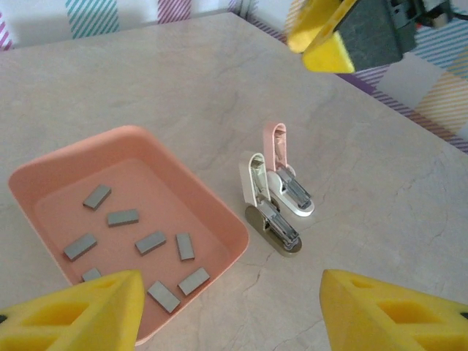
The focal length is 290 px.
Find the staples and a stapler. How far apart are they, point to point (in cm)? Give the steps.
Staples: at (150, 241), depth ≈ 25.9 cm
Stapler: at (274, 208), depth ≈ 29.4 cm
Gap in the image plane ≈ 12.0 cm
Depth gap = 29.4 − 25.9 = 3.5 cm
Total distance = √(gap in the image plane² + depth gap²) = √(12.0² + 3.5²) = 12.5 cm
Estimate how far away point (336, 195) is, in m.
0.356
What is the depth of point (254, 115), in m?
0.432
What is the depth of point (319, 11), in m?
0.254
